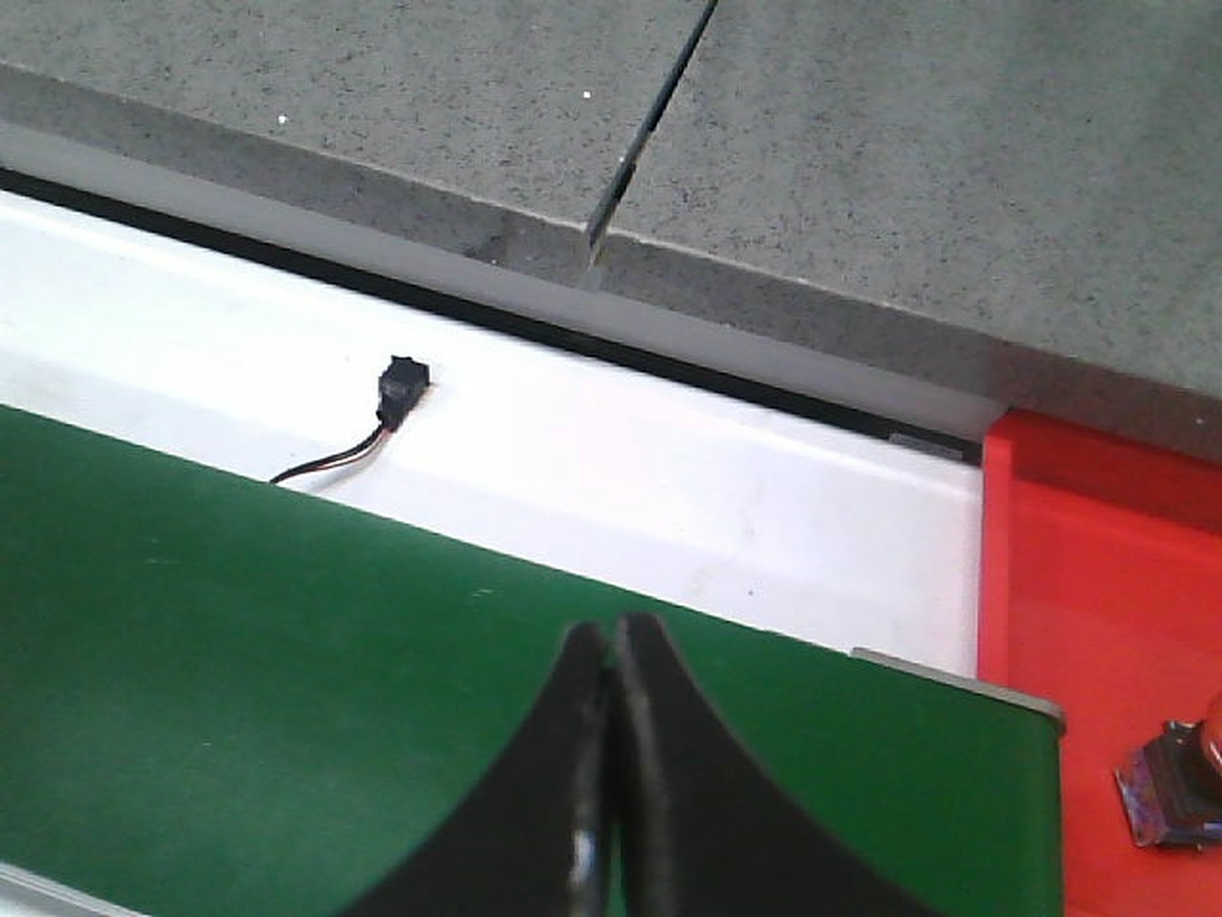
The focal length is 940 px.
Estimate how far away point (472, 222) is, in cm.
46.7
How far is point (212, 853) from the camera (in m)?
0.28
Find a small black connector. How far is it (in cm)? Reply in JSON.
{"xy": [405, 381], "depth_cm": 48.8}
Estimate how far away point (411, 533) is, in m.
0.36
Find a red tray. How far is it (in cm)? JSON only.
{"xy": [1100, 577], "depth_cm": 46.3}
